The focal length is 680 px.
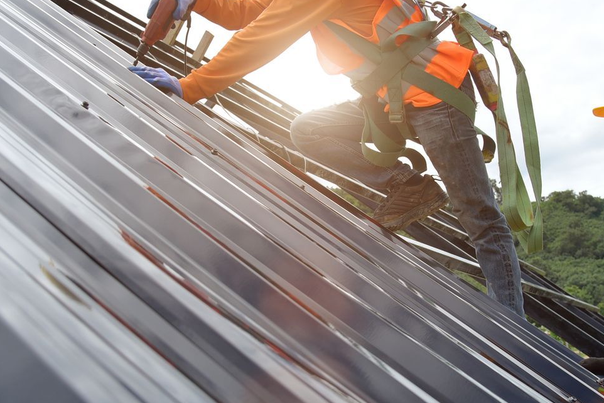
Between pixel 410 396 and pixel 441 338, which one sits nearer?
pixel 410 396

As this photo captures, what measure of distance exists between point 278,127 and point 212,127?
2.77 metres

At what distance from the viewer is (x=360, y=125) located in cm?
503

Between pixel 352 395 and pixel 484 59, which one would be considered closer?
pixel 352 395

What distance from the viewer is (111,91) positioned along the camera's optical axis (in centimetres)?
312

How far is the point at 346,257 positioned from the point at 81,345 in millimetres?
2231

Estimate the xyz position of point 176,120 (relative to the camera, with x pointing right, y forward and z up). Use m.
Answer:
(-0.66, 3.61, 0.42)

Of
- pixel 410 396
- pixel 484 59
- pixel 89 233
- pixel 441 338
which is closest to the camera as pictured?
pixel 89 233

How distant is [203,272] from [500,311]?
3.22 meters

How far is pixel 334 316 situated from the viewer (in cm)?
205

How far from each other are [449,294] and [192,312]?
293 cm

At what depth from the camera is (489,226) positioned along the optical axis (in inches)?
184

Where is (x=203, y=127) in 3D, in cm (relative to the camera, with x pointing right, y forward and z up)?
(-59, 414, 44)

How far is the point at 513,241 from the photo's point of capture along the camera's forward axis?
498 cm

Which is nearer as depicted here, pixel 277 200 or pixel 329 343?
pixel 329 343

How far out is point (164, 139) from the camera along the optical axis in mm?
2771

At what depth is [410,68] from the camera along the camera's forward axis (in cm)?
433

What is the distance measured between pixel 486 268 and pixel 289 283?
316cm

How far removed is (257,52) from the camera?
413 cm

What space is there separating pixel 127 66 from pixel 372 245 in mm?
1943

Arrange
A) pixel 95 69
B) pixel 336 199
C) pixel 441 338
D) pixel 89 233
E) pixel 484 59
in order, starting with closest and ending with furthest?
pixel 89 233
pixel 441 338
pixel 95 69
pixel 484 59
pixel 336 199

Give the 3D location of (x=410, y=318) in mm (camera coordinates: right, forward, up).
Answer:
(420, 2635, -455)

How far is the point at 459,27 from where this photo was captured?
4.46 m
